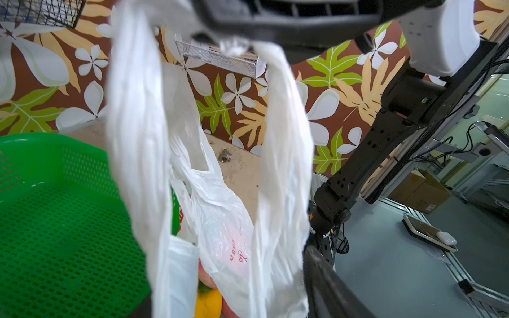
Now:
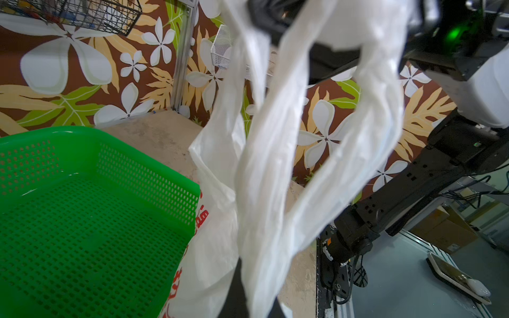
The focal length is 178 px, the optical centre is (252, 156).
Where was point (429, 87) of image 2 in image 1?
[393, 57]
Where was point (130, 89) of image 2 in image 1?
[93, 88]
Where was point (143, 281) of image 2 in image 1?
[125, 279]
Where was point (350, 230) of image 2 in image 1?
[329, 206]
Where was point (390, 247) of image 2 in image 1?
[370, 214]
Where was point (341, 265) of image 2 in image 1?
[323, 236]
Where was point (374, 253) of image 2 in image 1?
[355, 221]
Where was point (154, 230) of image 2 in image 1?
hidden
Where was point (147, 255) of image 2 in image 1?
[128, 254]
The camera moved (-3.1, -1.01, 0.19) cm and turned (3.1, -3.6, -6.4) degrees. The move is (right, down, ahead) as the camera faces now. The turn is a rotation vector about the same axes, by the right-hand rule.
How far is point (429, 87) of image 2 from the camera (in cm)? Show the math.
In image 1: (393, 57)
Lens distortion: small, but non-square pixels can throw off triangulation
Estimated depth ≈ 52.3 cm
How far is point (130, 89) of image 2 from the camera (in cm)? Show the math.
In image 1: (93, 88)
Lens distortion: small
With the camera's turn undone = (93, 88) rotated by (-3.1, 3.6, 6.4) degrees = (122, 86)
Disparity in x = 122 − 130 = -8 px, too small to triangulate
Estimated depth ≈ 61.2 cm
